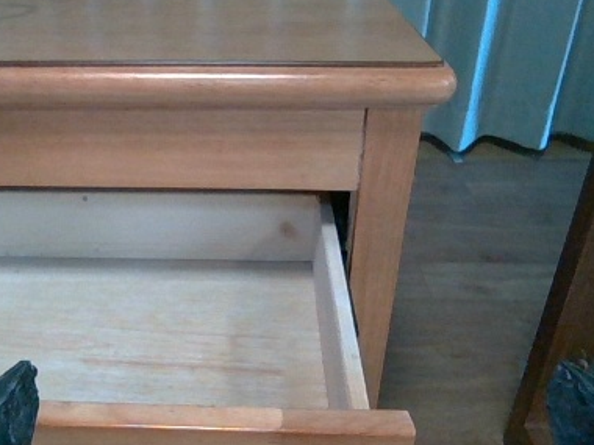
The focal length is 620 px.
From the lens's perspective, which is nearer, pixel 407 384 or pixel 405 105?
pixel 405 105

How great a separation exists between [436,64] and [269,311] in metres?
0.22

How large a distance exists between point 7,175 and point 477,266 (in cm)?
85.1

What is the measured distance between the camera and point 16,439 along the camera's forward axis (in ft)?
0.28

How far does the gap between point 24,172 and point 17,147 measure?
1.9 centimetres

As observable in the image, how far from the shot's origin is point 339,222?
49.9 cm

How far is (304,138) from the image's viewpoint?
0.42 meters

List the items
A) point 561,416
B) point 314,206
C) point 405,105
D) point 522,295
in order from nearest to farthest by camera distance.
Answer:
point 561,416
point 405,105
point 314,206
point 522,295

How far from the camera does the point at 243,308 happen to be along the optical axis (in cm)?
49.3

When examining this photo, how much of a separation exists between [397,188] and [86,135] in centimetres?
21.7

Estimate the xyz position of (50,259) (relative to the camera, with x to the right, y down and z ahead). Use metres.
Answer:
(-0.220, 0.034, 0.535)

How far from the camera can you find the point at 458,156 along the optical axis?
4.837 feet

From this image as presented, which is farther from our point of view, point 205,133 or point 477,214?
point 477,214

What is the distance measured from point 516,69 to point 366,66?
113.4 centimetres

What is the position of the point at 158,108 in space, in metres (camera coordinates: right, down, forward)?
(-0.091, -0.075, 0.402)

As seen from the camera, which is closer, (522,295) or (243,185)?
(243,185)

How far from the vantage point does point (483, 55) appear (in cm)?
140.9

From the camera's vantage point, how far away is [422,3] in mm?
1362

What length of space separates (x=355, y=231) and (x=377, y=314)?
0.08 metres

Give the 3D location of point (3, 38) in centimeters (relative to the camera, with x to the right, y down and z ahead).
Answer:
(-21.6, -13.7, 44.1)

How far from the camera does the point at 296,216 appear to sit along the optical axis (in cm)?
52.2

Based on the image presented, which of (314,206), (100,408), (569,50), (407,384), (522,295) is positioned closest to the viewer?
(100,408)

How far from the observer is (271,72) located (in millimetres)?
393
